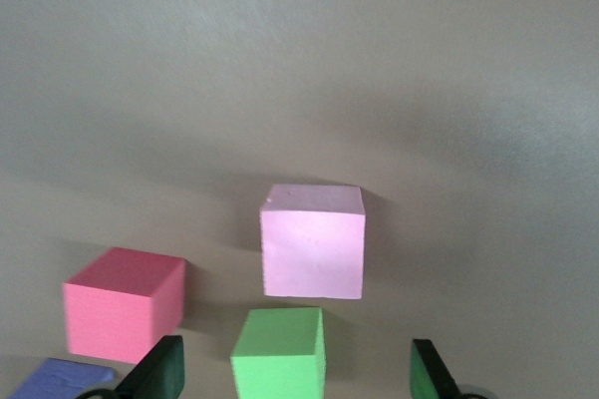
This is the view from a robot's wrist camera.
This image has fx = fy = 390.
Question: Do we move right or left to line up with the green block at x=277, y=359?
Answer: left

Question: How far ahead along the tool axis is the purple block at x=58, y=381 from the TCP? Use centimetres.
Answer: 16.5

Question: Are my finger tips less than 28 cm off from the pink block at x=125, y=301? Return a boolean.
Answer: true

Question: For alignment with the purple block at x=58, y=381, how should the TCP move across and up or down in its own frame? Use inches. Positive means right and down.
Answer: -8.8, 4.0

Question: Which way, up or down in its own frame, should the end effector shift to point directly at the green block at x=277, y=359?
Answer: down

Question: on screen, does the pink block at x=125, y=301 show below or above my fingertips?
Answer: above

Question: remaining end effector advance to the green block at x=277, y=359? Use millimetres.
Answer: 105

